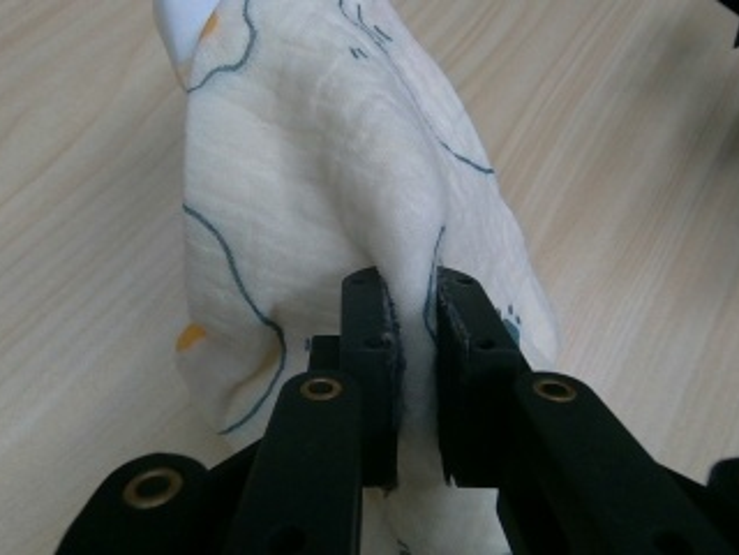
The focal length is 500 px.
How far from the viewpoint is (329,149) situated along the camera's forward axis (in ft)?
0.300

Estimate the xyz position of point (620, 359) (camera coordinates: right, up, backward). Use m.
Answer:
(0.101, -0.033, -0.204)

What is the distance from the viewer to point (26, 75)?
187 mm

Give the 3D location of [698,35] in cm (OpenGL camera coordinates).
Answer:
(18.3, 13.4, -27.9)

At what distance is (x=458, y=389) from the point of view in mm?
77

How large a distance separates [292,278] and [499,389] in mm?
43

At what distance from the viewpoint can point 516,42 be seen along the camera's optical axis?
0.251 m

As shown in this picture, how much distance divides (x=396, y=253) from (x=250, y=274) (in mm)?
28

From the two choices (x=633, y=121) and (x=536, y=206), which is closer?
(x=536, y=206)

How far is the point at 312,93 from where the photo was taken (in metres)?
0.092

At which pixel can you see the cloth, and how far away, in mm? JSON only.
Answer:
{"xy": [336, 163], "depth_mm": 91}

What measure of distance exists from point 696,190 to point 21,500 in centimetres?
29.8

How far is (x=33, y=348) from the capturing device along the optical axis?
159 millimetres

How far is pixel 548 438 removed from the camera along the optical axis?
2.34 inches

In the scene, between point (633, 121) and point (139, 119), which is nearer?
point (139, 119)

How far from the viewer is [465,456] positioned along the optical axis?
7.6cm
